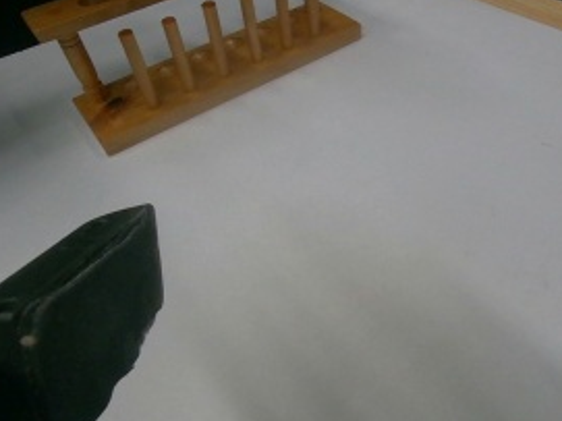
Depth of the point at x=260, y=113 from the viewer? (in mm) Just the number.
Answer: 347
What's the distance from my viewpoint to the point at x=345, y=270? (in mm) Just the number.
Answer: 245
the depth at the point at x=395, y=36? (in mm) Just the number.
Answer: 401
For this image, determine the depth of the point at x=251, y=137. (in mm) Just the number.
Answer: 329
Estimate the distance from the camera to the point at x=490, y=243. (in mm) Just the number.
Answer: 243
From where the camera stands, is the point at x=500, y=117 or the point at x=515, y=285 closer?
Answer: point at x=515, y=285
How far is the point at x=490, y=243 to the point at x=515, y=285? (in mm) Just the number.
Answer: 28
